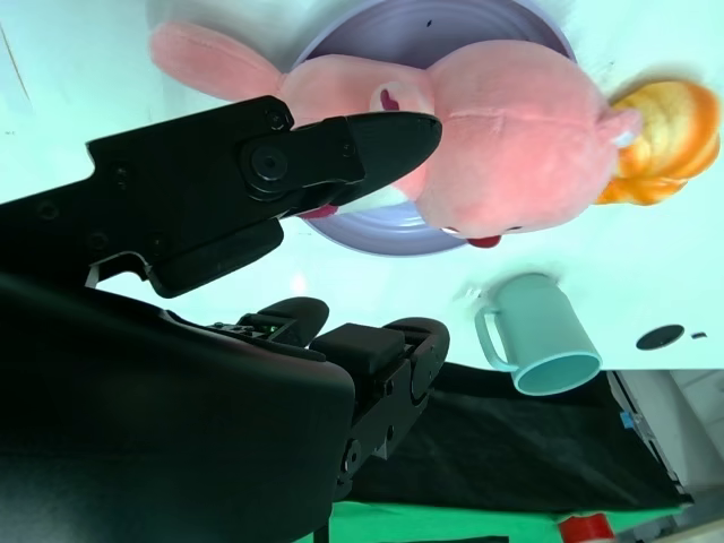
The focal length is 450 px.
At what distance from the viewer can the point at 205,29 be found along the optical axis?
0.231 m

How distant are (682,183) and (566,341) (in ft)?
0.474

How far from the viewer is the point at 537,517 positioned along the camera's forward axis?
0.761 metres

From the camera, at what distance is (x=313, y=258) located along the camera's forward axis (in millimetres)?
383

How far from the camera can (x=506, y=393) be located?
0.812m

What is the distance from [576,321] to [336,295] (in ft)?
0.714

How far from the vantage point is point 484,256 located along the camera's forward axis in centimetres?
40.5

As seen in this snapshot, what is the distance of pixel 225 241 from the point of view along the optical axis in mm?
82

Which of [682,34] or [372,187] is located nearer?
[372,187]

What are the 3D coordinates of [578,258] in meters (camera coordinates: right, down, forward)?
(0.202, -0.015, 0.420)

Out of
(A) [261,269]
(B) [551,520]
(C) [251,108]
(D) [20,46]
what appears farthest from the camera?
(B) [551,520]

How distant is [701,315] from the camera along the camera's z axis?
20.60 inches

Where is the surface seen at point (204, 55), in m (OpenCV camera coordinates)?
(-0.083, -0.113, 0.229)

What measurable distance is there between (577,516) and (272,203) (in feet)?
3.019

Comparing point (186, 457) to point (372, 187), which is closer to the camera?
point (186, 457)

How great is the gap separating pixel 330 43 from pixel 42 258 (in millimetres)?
214

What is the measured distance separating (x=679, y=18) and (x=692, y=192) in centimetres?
16.4

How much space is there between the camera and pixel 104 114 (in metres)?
0.270

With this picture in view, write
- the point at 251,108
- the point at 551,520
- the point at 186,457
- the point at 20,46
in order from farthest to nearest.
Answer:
1. the point at 551,520
2. the point at 20,46
3. the point at 251,108
4. the point at 186,457

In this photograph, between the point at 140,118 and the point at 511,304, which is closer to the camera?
the point at 140,118

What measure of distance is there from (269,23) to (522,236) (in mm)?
262

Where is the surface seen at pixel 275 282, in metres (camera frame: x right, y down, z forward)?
(-0.080, 0.007, 0.401)

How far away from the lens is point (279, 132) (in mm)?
87
